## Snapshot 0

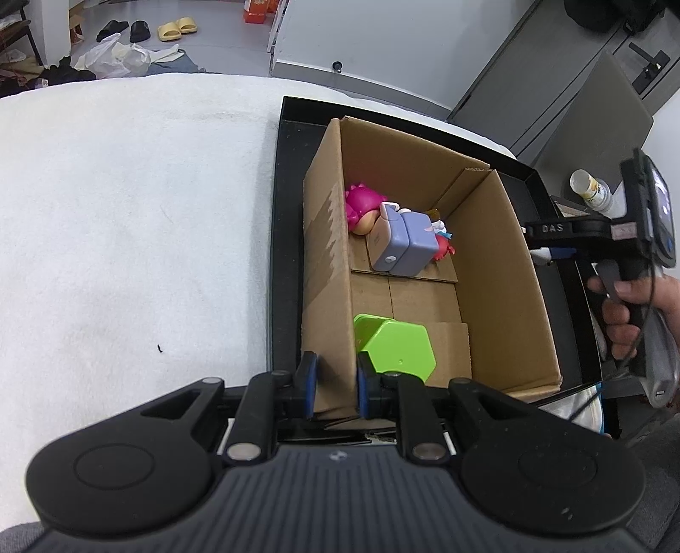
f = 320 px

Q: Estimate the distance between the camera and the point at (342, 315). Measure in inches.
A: 5.8
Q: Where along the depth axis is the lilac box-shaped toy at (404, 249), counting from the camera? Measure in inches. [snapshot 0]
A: 9.5
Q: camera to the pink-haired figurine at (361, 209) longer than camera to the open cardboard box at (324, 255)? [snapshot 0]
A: Yes.
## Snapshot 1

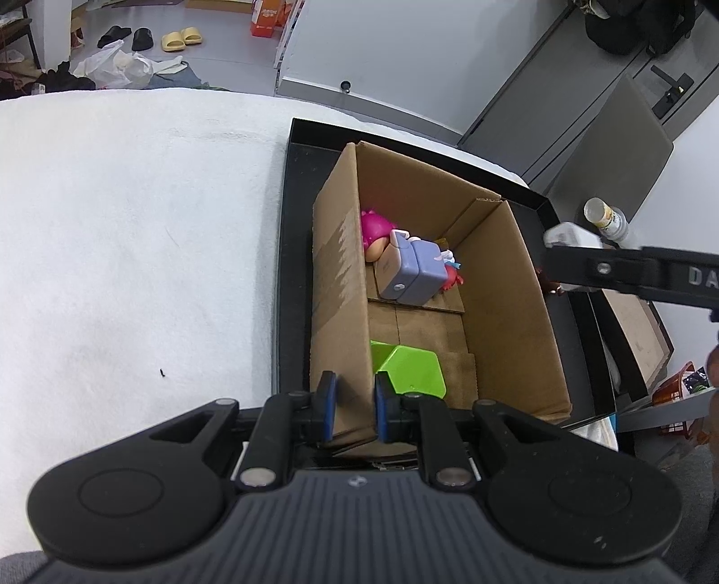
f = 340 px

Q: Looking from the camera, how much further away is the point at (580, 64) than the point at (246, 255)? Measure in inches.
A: 21.1
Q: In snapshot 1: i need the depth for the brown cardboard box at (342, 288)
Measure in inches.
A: 7.0
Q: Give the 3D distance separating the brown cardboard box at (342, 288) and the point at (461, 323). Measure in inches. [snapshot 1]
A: 6.8
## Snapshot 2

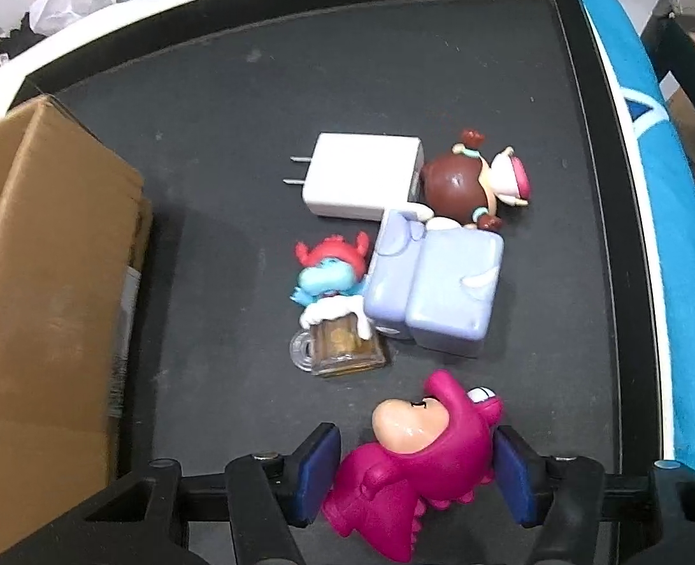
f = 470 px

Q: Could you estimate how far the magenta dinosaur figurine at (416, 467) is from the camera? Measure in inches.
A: 4.7
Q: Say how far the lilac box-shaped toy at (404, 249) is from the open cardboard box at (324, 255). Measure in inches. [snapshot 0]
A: 3.3
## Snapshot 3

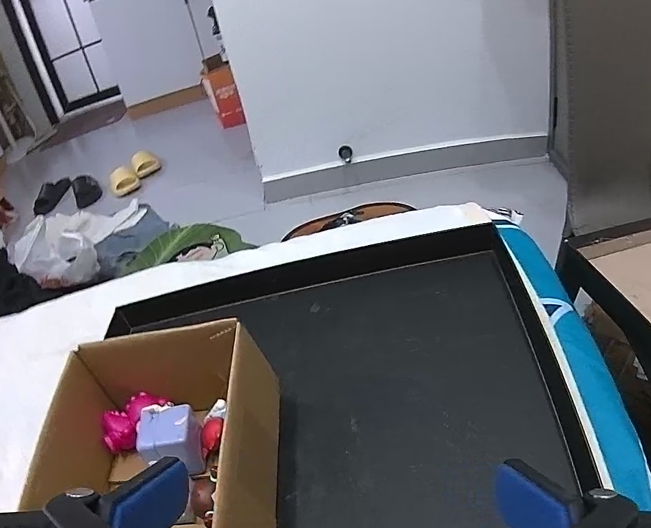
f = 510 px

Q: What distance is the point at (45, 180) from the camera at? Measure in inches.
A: 89.5
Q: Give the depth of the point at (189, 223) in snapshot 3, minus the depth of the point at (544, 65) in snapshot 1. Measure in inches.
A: 25.3
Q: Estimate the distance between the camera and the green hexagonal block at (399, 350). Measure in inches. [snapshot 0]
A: 7.0
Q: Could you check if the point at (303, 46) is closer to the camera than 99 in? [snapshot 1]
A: Yes.
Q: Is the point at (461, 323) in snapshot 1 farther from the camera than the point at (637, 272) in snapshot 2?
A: Yes.
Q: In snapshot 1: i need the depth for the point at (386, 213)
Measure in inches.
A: 11.3
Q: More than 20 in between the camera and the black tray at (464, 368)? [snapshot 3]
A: No.
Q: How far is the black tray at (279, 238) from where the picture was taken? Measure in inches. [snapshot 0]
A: 10.4
